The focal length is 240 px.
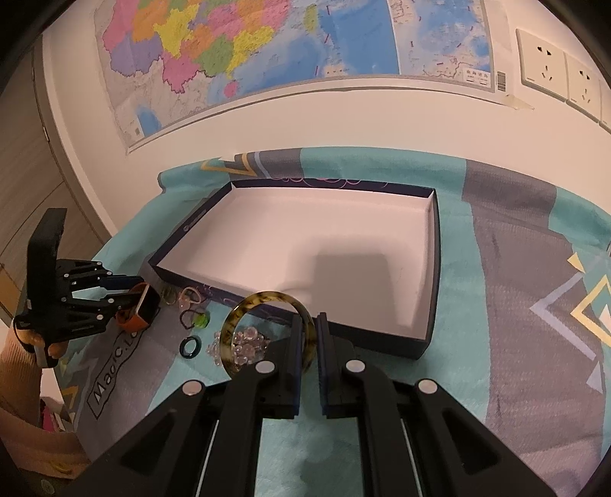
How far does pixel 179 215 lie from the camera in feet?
1.23

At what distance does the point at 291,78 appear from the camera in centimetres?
27.3

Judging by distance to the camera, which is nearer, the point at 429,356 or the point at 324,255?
the point at 429,356

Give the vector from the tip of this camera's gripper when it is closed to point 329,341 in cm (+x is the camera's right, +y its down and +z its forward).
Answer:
(0.9, -0.4, -3.2)

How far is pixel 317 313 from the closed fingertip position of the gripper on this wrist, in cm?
6.1

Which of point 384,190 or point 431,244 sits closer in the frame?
point 431,244

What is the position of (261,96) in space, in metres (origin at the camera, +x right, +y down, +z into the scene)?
(-0.075, -0.279, 0.312)

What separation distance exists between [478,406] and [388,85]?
363mm

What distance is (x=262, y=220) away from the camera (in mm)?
296

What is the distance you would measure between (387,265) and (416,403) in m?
0.16

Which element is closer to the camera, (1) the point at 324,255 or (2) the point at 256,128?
(1) the point at 324,255

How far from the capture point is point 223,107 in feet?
1.13

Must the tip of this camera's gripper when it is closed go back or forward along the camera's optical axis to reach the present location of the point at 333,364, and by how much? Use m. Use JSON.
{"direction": "back", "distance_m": 0.046}

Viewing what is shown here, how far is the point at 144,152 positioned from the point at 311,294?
0.68m

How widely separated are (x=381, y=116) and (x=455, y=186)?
14.6cm

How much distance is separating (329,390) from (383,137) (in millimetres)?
336

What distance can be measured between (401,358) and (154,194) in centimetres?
81.9

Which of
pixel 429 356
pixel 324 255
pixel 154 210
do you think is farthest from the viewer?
pixel 154 210

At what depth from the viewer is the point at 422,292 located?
18.0 centimetres

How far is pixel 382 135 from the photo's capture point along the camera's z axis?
0.29m

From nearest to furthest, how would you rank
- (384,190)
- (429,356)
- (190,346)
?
(429,356) → (190,346) → (384,190)

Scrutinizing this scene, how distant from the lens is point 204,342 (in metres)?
0.19

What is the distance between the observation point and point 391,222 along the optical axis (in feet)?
0.81

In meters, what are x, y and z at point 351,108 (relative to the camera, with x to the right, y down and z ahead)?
(0.064, -0.226, 0.281)

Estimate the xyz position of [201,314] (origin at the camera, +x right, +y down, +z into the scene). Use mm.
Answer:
(-100, 47, 202)

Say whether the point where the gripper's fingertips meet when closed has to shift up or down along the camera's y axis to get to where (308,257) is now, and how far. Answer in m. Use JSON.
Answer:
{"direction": "up", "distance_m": 0.044}

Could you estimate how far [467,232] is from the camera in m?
0.21
